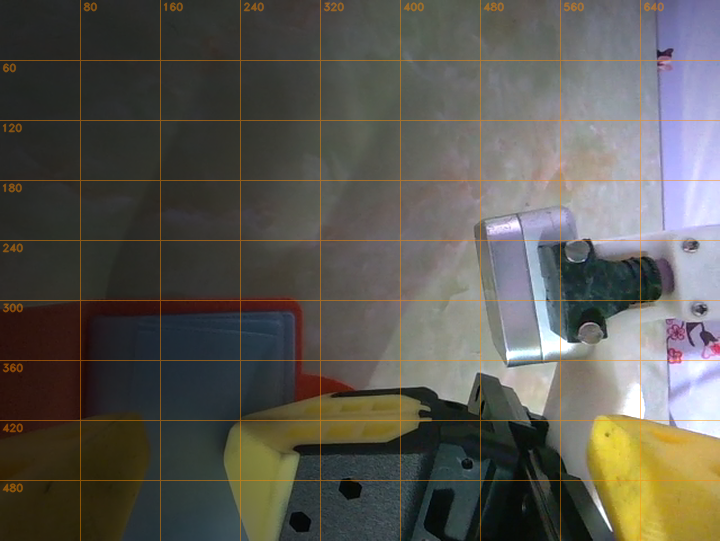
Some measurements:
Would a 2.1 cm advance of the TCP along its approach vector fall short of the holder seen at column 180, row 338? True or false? True.
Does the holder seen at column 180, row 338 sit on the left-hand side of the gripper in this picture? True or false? True.
